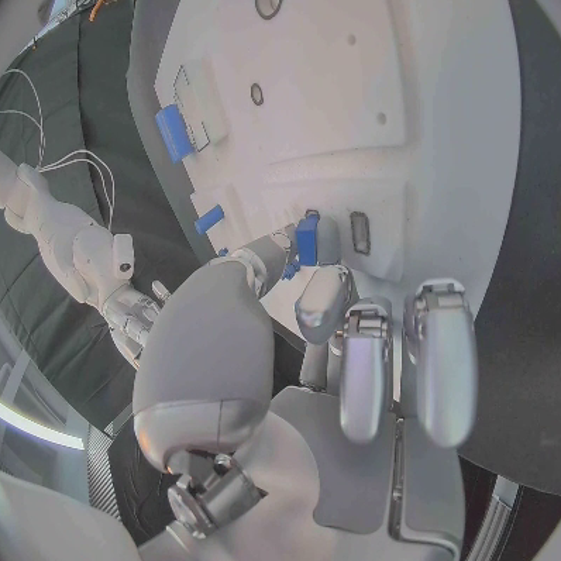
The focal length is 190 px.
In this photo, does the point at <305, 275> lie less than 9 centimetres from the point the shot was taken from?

no

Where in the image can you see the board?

<419, 110>

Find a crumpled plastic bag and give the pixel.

not in view

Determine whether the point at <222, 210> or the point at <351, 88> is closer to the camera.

the point at <351, 88>

